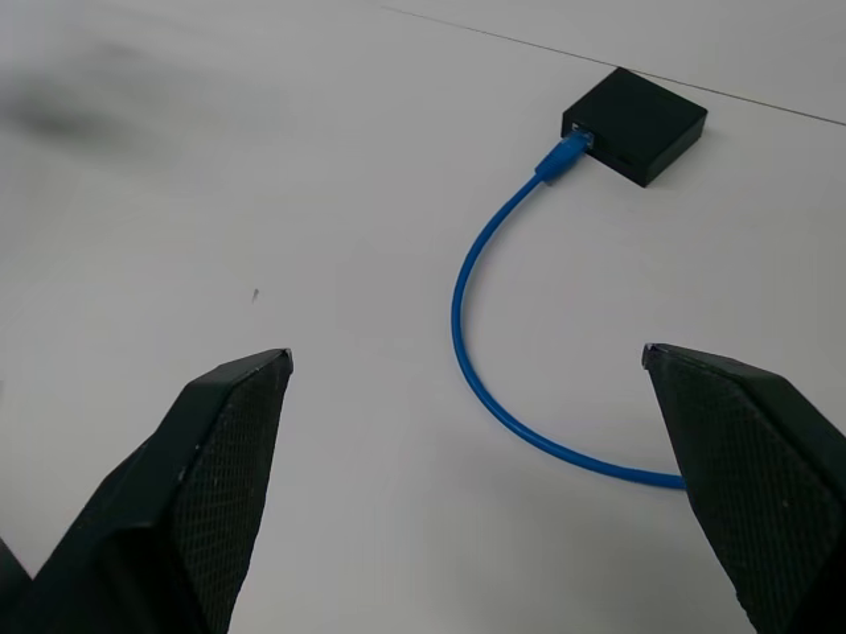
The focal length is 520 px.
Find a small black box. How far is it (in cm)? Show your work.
Pixel: (641, 126)
Edge pixels: (586, 95), (682, 153)
Span in pixels = √((682 - 586)² + (153 - 95)²) = 112 px
Actual span ≈ 5.8 cm
Distance from the camera = focal length × actual span / span in pixels = 520 × 5.8 / 112 = 26.9 cm
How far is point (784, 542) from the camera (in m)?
0.06
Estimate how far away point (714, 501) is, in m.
0.08
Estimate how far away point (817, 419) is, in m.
0.07
